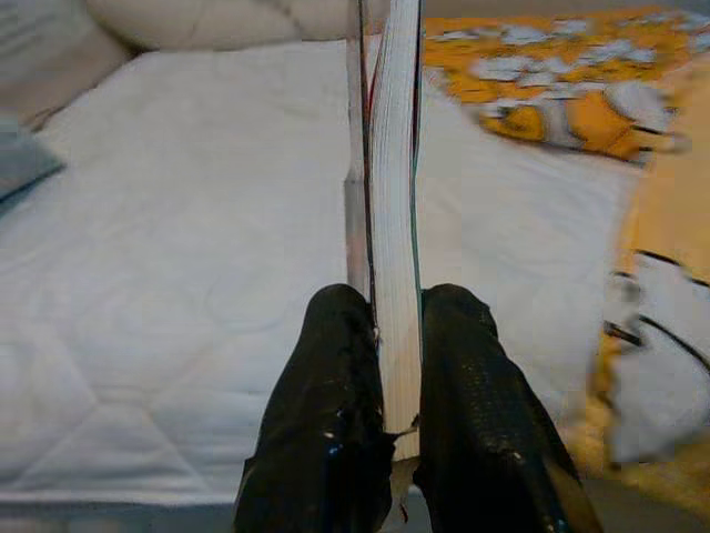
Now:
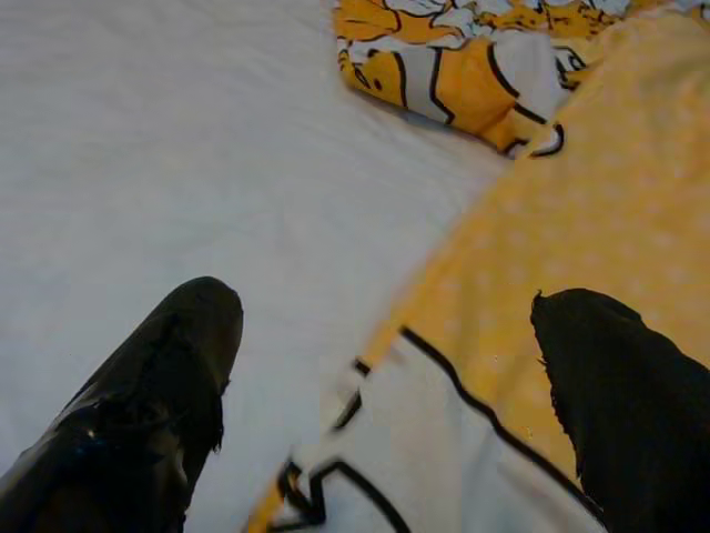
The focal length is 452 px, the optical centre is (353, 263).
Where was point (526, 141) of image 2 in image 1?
[647, 148]
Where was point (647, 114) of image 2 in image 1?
out of view
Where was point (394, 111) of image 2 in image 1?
[533, 145]
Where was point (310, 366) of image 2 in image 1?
[587, 279]
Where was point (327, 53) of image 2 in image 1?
[460, 114]
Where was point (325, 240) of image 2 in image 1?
[546, 220]
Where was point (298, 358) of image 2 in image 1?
[577, 277]
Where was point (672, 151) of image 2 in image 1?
out of view
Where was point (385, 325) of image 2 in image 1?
[621, 251]
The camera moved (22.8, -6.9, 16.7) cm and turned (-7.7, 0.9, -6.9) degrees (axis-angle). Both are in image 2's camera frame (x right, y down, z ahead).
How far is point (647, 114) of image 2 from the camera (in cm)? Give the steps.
Match in image 1: out of view, so can't triangulate
Depth by eye ≈ 33.3 cm
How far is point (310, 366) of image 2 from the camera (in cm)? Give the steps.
Match in image 1: (587, 279)
Lens distortion: small
Corrected for the turn = (587, 279) rotated by (7.7, -0.9, 6.9) degrees = (578, 246)
Shift in x = 578 - 310 = 268 px
Pixels from centre = 578 - 353 = 225 px
Depth = (focal length × move right - pixels from centre × move ahead) / shift = (452 × 22.8 - 225 × 16.7) / 268 = (10305.6 - 3757.5) / 268 = 6548.1 / 268 = 24.4 cm
